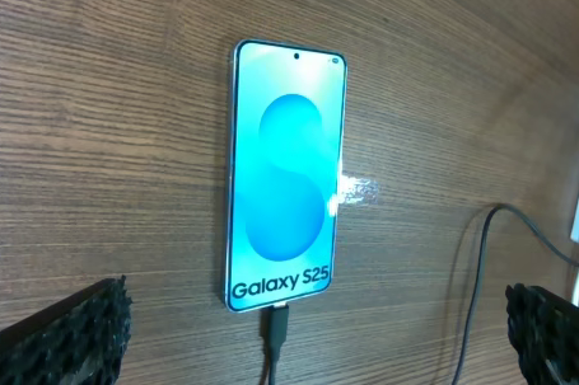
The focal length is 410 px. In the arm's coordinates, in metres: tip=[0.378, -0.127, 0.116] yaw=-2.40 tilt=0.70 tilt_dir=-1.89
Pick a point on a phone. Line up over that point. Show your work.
Phone: at (289, 90)
Spot straight below the gripper: (166, 196)
Gap right in the image ≈ 0.064 m
Gap up in the image ≈ 0.052 m
Image right, in the arm's axes = (cos(yaw), sin(yaw)) = (cos(-2.40), sin(-2.40)) = (-0.737, -0.675)
Image up, in the arm's axes = (-sin(yaw), cos(yaw)) = (0.675, -0.737)
Move = gap right × image right + gap up × image up = 0.064 × (-0.737, -0.675) + 0.052 × (0.675, -0.737) = (-0.012, -0.082) m
New position = tip + move = (0.378, -0.127) + (-0.012, -0.082) = (0.366, -0.209) m
Length of the move = √((-0.012)² + (-0.082)²) = 0.083 m
Lined up to begin with (within 0.02 m)? 0.083 ≥ 0.02, so no
